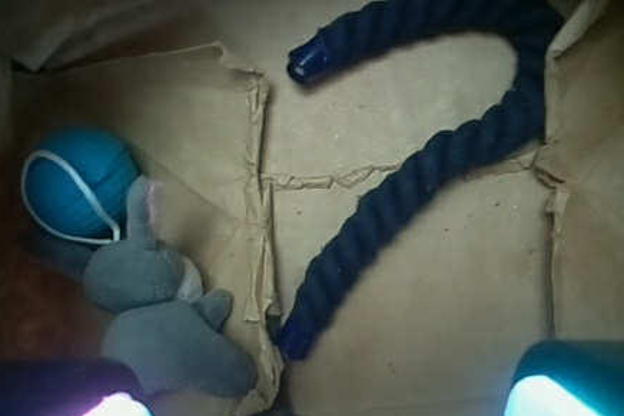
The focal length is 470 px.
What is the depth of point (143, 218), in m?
0.145
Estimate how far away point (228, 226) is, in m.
0.185
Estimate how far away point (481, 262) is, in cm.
17.5
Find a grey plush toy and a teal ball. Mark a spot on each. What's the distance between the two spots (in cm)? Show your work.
Grey plush toy: at (162, 332), depth ≈ 15.4 cm
Teal ball: at (95, 153), depth ≈ 16.0 cm
Difference across the image ≈ 6.5 cm
Depth difference = 16.0 − 15.4 = 0.6 cm
Total distance = √(difference across the image² + depth difference²) = √(6.5² + 0.6²) = 6.5 cm
